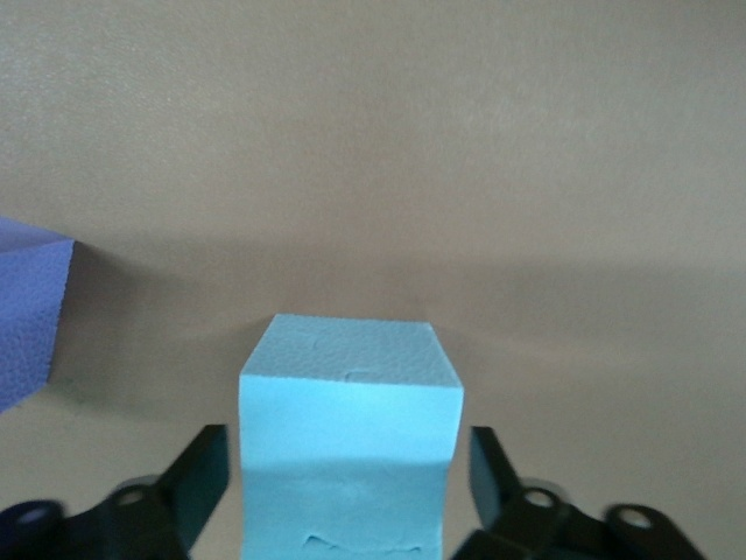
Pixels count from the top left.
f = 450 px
Turned upside down by a half turn, would the image show the purple block at (35, 253) in its left half?
no
Which side of the image centre is crowded by the purple block at (35, 253), left or right?
left
If you cropped rows off the bottom of the photo one at a time, which of the purple block at (35, 253) or the light blue block at (351, 403) would disappear first?
the light blue block
